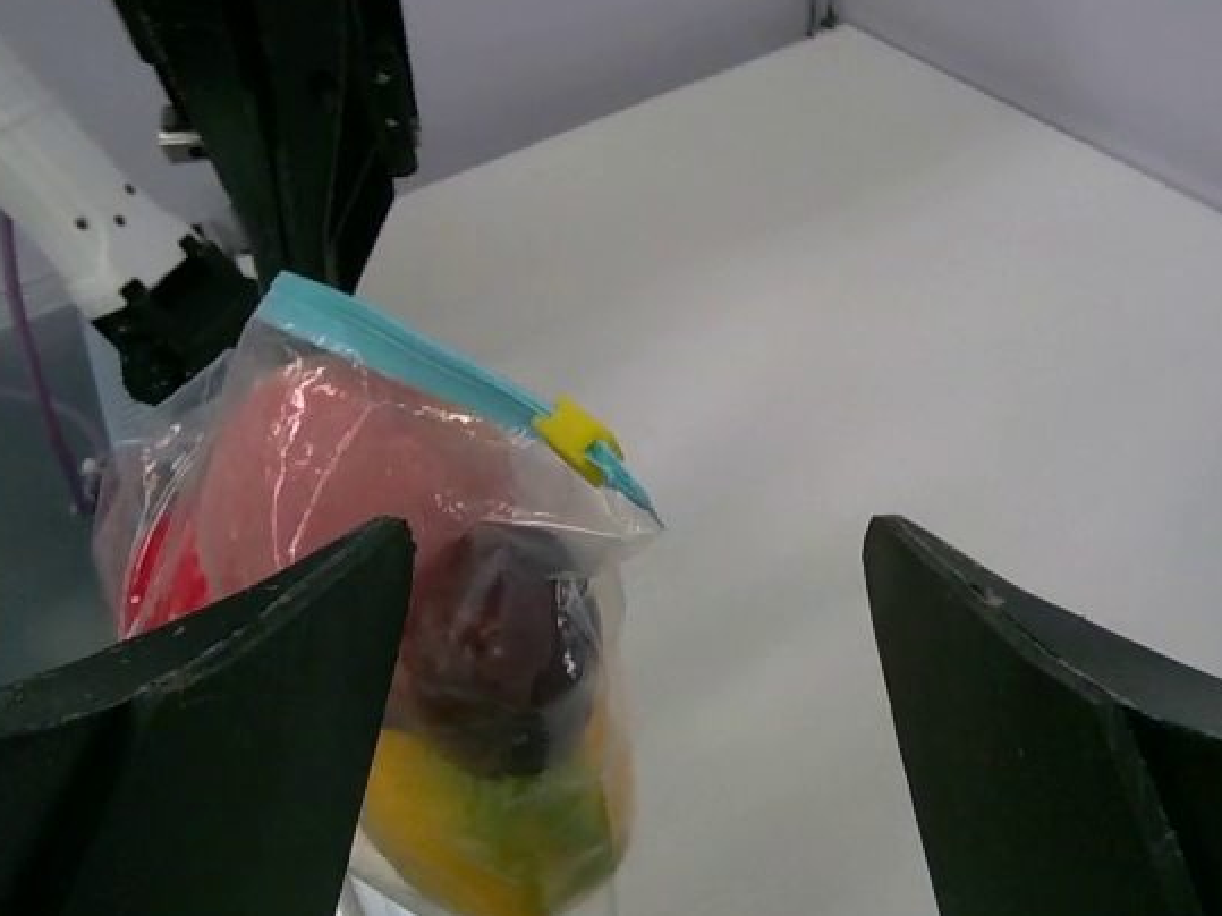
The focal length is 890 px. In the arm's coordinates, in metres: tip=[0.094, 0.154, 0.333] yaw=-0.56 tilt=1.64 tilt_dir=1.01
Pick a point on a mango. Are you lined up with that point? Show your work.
Mango: at (479, 826)
Going straight down, the gripper lands: below the image
Gap right in the image ≈ -0.039 m
Gap up in the image ≈ -0.023 m, ignoring height (the point only appears above the landing spot because of the viewpoint)
Image right, in the arm's axes = (cos(yaw), sin(yaw)) = (cos(-0.56), sin(-0.56)) = (0.847, -0.531)
Image up, in the arm's axes = (-sin(yaw), cos(yaw)) = (0.531, 0.847)
Move = gap right × image right + gap up × image up = -0.039 × (0.847, -0.531) + (-0.023) × (0.531, 0.847) = (-0.045, 0.001) m
Goal = tip + move = (0.094, 0.154) + (-0.045, 0.001) = (0.049, 0.155) m
Length of the move = √((-0.045)² + 0.001²) = 0.045 m
Lined up (within 0.02 m)? 0.045 ≥ 0.02, so no
